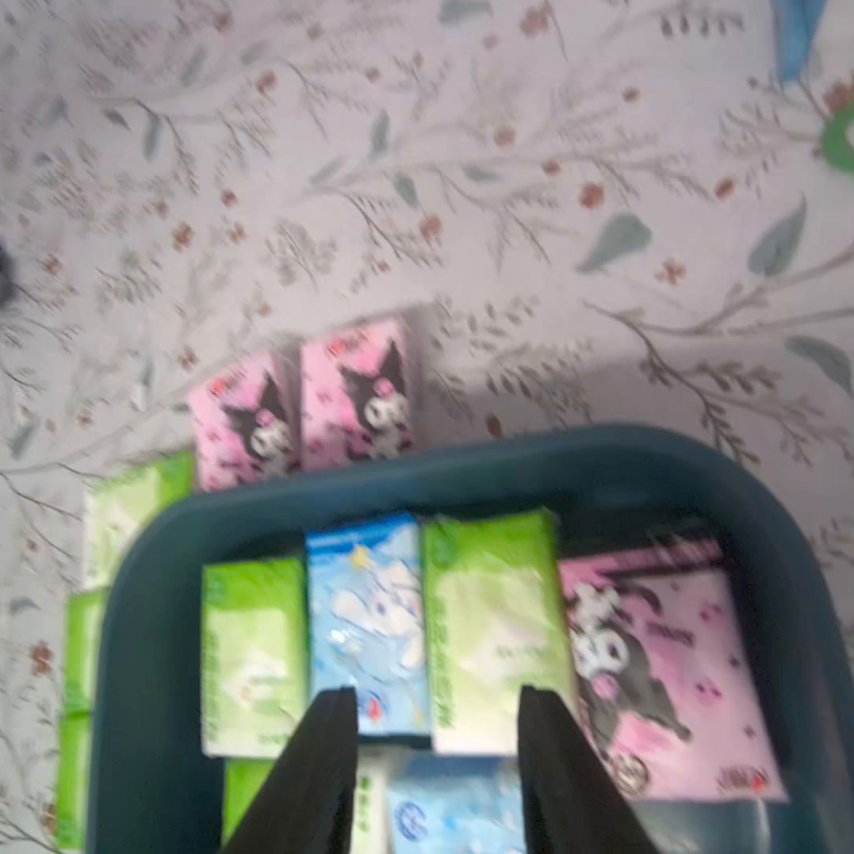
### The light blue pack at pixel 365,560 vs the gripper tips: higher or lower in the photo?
Higher

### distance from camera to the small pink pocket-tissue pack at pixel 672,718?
Approx. 15.8 cm

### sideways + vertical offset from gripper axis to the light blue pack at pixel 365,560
Left 2.9 cm, down 5.1 cm

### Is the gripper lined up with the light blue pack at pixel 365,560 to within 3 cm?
Nope

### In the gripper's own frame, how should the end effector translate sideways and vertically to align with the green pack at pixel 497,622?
Right 2.0 cm, down 5.2 cm

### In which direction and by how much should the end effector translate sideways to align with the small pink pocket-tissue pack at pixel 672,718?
Right 7.0 cm

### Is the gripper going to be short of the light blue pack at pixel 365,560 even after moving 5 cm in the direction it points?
Yep

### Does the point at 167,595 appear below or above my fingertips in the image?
Above

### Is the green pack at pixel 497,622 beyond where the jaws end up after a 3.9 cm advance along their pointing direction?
Yep

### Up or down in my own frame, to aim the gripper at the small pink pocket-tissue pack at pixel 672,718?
Down

